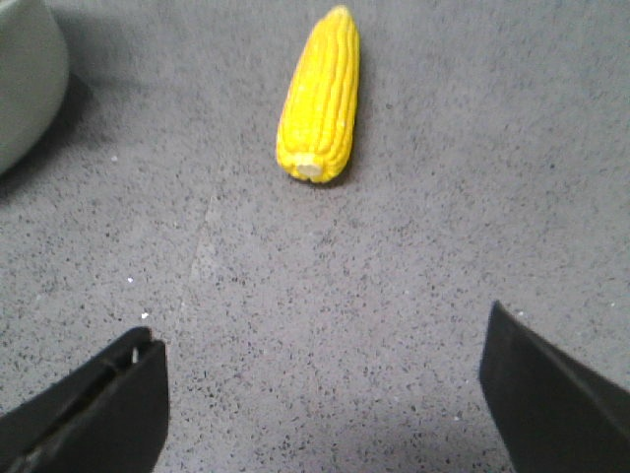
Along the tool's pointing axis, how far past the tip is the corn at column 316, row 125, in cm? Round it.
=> 22 centimetres
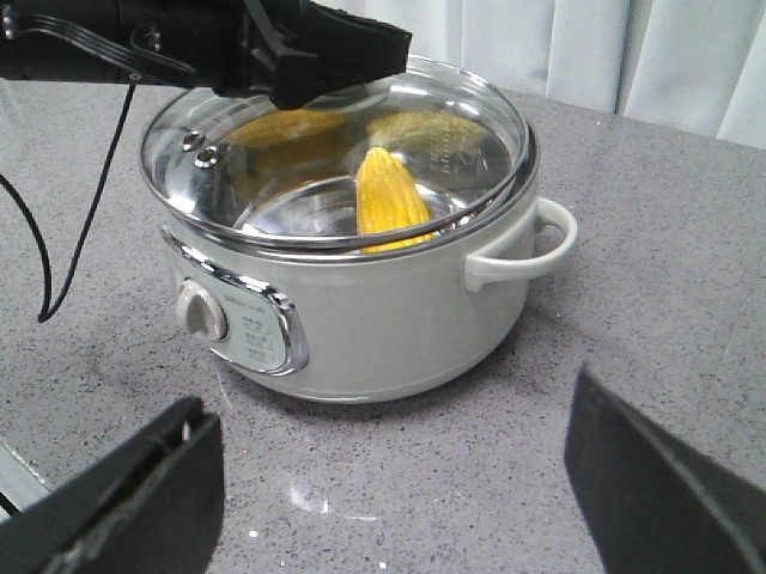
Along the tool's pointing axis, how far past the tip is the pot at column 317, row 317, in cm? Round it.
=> 18 centimetres
